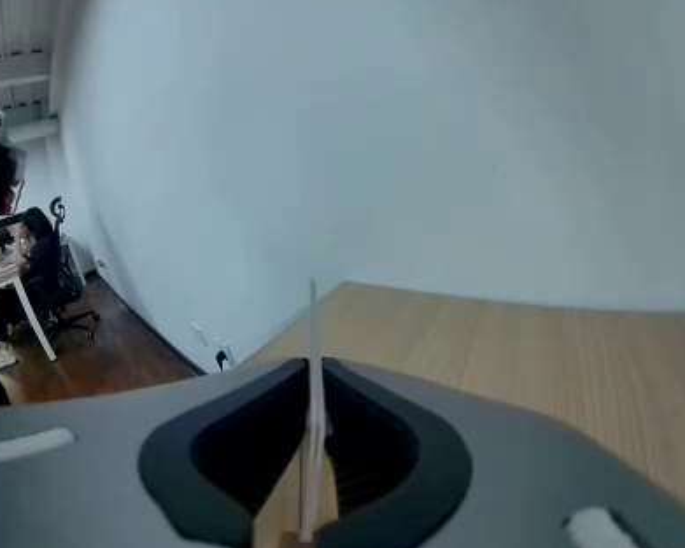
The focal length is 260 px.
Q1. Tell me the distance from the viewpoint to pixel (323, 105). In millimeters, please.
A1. 326mm.

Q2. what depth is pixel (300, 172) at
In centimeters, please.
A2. 40.0cm.

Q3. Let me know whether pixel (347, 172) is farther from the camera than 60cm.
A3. No.

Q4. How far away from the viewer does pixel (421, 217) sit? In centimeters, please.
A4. 33.1cm.

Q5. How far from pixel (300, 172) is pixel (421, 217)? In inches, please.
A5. 8.1in.

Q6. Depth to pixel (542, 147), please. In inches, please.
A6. 8.8in.

